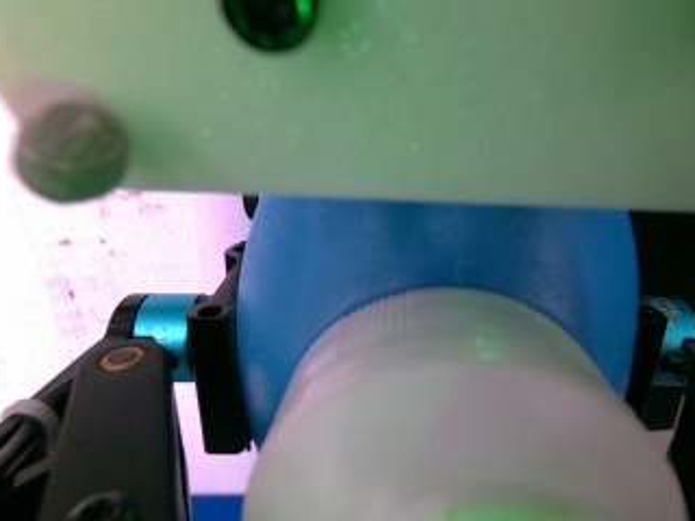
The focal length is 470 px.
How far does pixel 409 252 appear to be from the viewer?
0.080 metres

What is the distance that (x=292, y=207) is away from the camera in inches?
3.43

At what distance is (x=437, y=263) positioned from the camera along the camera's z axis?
79 millimetres

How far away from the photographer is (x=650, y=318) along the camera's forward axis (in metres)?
0.095

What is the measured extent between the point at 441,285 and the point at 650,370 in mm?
50

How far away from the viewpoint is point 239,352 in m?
0.096

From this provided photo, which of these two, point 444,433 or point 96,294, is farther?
point 96,294

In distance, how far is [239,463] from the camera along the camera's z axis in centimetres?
30.4

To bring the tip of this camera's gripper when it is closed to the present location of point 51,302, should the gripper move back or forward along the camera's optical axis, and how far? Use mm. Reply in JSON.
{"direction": "forward", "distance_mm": 173}

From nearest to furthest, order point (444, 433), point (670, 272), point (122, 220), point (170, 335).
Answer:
point (444, 433), point (170, 335), point (122, 220), point (670, 272)

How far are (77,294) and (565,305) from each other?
0.283 metres

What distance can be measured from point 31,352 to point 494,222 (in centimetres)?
31.8

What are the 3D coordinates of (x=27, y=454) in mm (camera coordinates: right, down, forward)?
(-51, 31, 76)

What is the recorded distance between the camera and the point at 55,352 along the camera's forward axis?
296mm

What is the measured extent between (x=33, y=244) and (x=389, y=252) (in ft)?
0.892

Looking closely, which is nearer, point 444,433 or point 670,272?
point 444,433

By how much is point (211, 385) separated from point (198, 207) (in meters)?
0.178

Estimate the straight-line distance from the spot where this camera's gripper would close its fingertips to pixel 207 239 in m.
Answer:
0.177

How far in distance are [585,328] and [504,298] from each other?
17 millimetres

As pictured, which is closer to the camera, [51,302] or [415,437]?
[415,437]

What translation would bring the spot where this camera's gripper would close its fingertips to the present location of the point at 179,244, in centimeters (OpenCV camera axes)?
(-10.7, -1.7, 15.3)

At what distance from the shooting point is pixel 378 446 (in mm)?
55

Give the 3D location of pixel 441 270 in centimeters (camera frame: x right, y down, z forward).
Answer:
(1.6, 0.2, 7.9)

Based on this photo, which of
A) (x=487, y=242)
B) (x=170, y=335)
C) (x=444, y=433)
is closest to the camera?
(x=444, y=433)

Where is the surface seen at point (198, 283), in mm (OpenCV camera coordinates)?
(-85, 13, 272)

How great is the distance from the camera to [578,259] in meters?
0.081

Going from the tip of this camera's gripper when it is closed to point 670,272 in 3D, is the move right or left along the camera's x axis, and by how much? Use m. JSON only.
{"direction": "right", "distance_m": 0.228}
